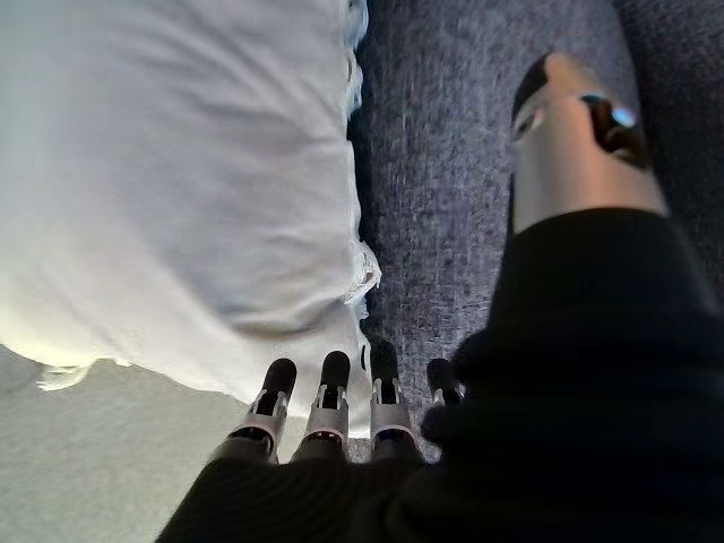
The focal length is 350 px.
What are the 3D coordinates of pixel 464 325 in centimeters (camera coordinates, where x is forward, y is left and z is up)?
(21.1, -6.3, -2.9)

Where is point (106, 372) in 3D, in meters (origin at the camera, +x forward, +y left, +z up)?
(0.384, 0.280, -0.106)

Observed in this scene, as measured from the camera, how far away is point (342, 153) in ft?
0.637

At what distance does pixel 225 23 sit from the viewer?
0.536 feet

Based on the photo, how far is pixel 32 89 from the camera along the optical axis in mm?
192

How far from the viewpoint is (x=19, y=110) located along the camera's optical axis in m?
0.199

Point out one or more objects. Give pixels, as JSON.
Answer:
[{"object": "cushion", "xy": [171, 169]}, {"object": "sofa", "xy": [453, 169]}]

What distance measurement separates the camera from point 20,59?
7.44 inches

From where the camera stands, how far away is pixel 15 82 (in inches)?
7.64

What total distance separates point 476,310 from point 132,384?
397 millimetres

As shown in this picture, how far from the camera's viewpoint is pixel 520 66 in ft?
0.659

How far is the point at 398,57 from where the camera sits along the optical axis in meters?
0.205
